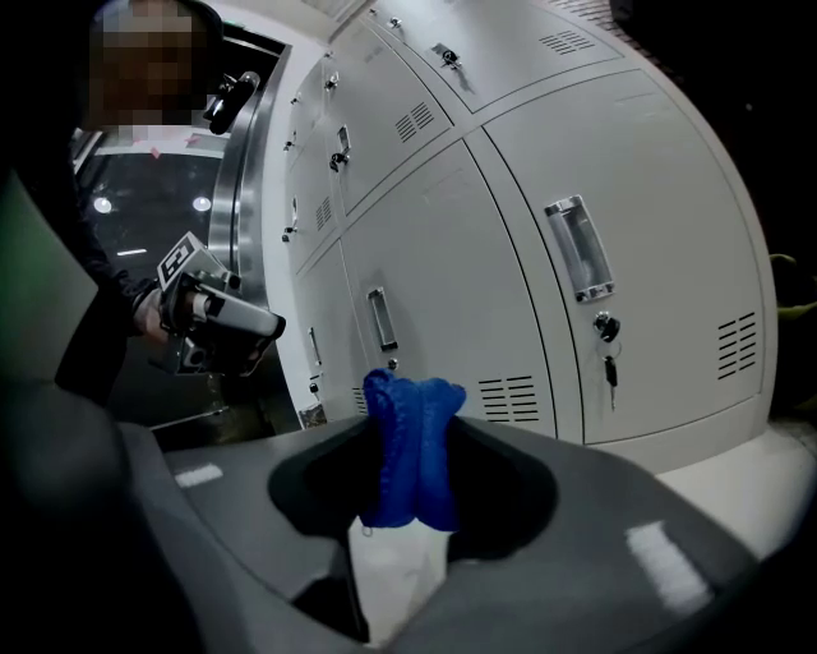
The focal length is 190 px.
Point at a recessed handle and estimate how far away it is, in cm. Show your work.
Position in the image: (375, 296)
Edge pixels: (374, 290), (389, 351)
Size in the image = sqrt((389 - 374)**2 + (351 - 290)**2) = 63 px
Physical size ~ 10.7 cm
Depth = focal length * physical size / size in the image = 190 * 10.7 / 63 = 32.3 cm
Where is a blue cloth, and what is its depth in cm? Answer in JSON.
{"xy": [412, 414], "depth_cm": 8.3}
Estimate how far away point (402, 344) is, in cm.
30.1
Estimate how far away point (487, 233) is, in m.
0.201
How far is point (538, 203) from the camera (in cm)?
16.1
